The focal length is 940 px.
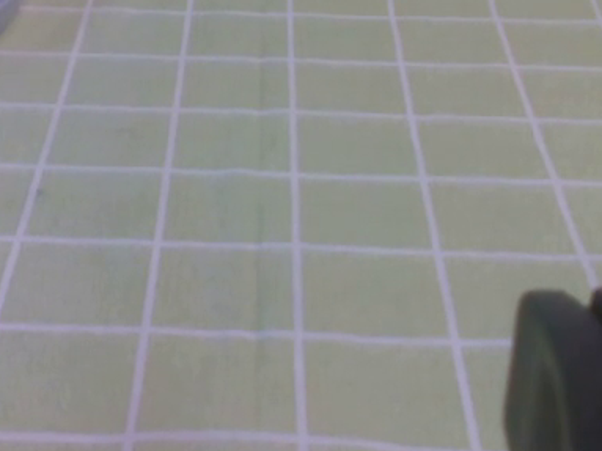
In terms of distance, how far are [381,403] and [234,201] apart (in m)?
0.098

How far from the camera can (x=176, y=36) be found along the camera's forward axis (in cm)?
42.9

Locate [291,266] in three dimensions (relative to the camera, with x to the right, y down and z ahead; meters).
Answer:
(-0.003, 0.014, 0.326)

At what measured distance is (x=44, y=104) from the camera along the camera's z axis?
0.381 m

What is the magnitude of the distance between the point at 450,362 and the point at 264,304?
0.061 meters

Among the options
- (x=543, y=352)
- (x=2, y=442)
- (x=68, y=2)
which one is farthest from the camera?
(x=68, y=2)

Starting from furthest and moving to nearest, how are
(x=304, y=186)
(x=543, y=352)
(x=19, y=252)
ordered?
(x=304, y=186) → (x=19, y=252) → (x=543, y=352)

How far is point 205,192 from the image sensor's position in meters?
0.349

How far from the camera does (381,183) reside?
364 mm

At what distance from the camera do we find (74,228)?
1.075ft

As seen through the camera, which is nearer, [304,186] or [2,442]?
[2,442]

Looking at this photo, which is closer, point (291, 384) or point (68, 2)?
point (291, 384)

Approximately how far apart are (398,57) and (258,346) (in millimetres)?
186

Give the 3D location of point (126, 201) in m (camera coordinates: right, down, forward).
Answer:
(-0.064, -0.008, 0.341)

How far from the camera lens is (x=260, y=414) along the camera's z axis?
0.915 ft

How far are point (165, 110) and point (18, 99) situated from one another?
0.061 metres

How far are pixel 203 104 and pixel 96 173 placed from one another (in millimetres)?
63

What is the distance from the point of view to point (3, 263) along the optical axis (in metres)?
0.312

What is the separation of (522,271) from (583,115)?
0.107 metres

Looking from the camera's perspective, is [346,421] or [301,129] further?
[301,129]

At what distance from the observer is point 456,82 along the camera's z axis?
1.381 feet

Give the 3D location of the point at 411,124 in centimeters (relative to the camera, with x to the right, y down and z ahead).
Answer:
(4.5, -4.2, 39.4)

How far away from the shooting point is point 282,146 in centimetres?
37.5
